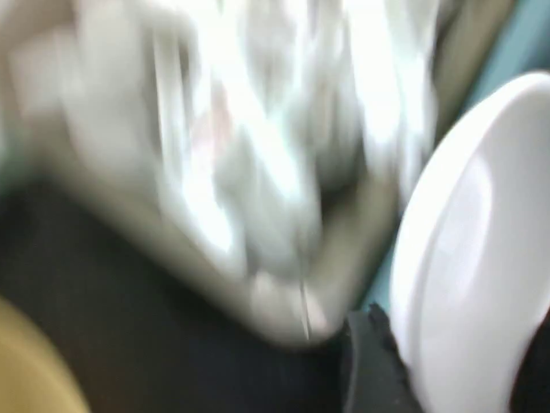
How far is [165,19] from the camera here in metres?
0.257

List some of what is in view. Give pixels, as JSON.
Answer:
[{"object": "white spoon", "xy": [484, 229]}]

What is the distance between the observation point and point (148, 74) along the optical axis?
0.991 ft

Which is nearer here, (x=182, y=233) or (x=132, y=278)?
(x=182, y=233)

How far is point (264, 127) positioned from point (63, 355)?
0.197m

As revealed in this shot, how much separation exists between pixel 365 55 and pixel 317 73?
0.024 metres

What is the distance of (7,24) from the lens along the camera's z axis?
0.906 ft

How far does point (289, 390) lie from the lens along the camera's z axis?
0.324m

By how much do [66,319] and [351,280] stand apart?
0.618 feet

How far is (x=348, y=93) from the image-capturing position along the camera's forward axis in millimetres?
255

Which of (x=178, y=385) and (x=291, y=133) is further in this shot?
(x=178, y=385)

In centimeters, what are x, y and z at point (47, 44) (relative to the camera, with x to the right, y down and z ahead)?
(-13.2, -9.4, 30.0)

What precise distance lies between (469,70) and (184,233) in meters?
0.179

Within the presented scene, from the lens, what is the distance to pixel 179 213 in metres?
0.270

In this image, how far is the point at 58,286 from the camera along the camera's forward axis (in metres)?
0.334

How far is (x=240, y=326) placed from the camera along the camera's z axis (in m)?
0.334

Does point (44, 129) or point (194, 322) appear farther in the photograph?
point (194, 322)

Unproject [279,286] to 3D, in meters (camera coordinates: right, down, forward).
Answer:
(0.002, 0.040, 0.260)
